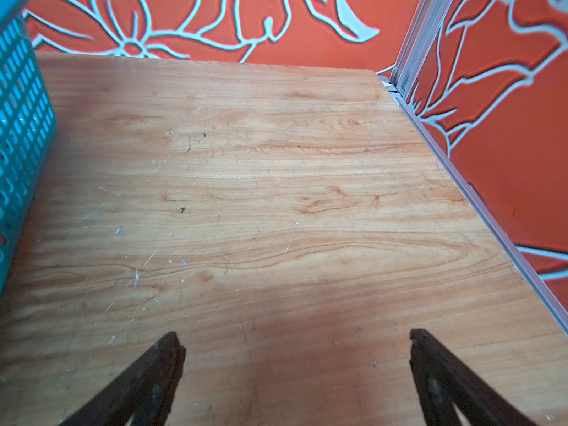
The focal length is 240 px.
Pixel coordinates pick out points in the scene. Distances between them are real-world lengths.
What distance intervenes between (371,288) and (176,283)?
0.143 metres

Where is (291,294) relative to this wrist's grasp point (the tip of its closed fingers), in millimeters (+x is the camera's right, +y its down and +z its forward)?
(1, 7, 79)

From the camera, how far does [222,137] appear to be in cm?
27.1

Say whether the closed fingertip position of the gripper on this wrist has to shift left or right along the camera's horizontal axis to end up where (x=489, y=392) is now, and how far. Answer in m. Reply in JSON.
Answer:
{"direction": "right", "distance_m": 0.050}

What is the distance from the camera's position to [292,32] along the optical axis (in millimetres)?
379

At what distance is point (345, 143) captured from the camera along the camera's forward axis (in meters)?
0.285

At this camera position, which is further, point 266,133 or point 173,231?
point 266,133

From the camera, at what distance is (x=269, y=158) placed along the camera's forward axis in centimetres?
25.8

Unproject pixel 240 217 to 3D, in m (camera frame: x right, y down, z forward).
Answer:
(-0.037, 0.003, 0.210)

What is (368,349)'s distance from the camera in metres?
0.157

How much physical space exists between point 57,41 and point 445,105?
0.598m

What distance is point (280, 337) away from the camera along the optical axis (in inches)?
6.22

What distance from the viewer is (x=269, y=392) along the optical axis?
141 mm

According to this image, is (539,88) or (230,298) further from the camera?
(539,88)

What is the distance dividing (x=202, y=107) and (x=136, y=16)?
18.6 centimetres

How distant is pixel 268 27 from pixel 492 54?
1.037 feet

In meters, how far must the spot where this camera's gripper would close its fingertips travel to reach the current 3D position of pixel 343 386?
0.077

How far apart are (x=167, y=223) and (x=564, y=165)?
384mm

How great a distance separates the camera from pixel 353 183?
0.810 ft

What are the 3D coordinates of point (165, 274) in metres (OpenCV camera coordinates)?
(-0.084, 0.041, 0.177)

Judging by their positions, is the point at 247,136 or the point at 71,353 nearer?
the point at 71,353

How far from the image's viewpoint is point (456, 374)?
0.068 meters

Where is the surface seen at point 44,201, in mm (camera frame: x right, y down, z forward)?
(-194, -9, 204)

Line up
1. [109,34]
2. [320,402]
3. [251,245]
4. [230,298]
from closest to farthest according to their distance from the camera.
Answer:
[320,402]
[230,298]
[251,245]
[109,34]

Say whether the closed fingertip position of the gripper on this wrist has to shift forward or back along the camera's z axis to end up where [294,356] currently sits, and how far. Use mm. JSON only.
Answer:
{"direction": "forward", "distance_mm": 56}

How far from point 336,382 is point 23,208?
0.248 metres

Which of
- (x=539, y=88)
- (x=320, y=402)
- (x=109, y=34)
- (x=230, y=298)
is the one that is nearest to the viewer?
(x=320, y=402)
